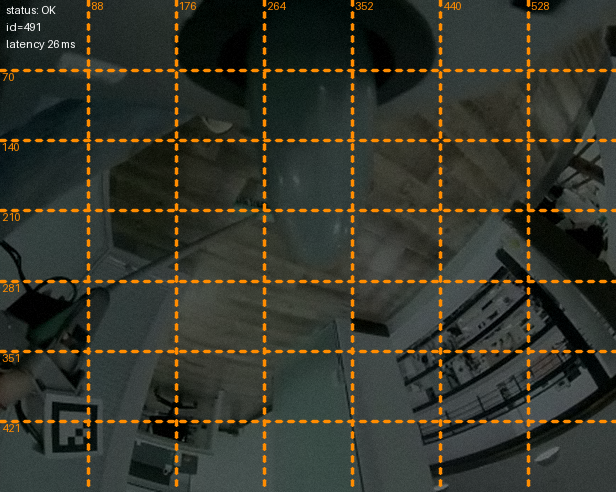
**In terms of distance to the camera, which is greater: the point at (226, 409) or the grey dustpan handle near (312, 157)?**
point at (226, 409)

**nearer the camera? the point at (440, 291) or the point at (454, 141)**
point at (454, 141)

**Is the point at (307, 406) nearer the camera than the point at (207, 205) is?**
No.

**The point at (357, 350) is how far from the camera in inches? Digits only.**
44.6

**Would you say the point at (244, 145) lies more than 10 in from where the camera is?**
Yes.

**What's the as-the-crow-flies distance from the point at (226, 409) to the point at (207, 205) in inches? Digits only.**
137.2

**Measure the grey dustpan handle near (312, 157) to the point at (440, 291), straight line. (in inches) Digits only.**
50.3

